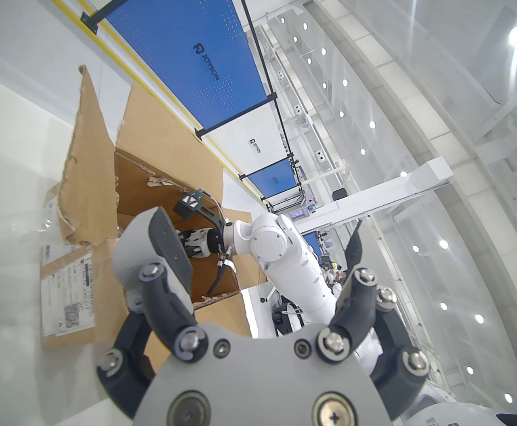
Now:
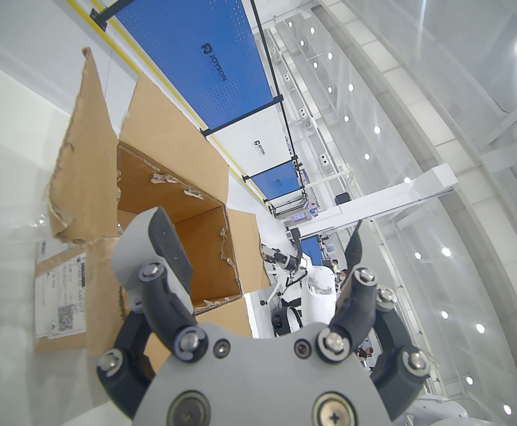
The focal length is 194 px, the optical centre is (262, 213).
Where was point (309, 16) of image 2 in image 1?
[301, 12]
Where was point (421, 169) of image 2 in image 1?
[417, 162]
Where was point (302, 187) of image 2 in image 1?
[299, 184]
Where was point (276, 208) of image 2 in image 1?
[274, 206]
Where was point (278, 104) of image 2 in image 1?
[272, 102]
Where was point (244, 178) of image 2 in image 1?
[240, 177]
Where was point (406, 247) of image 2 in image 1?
[403, 241]
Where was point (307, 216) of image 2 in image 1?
[305, 212]
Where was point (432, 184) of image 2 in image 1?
[428, 178]
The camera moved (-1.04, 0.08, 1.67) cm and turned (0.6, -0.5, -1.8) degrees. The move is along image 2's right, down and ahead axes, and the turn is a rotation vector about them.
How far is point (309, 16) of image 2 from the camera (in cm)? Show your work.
Match in image 1: (301, 12)
Lens distortion: too large to triangulate
Depth ~ 635.5 cm
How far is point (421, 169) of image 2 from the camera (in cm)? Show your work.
Match in image 1: (417, 162)
Lens distortion: too large to triangulate
Depth ~ 473.5 cm
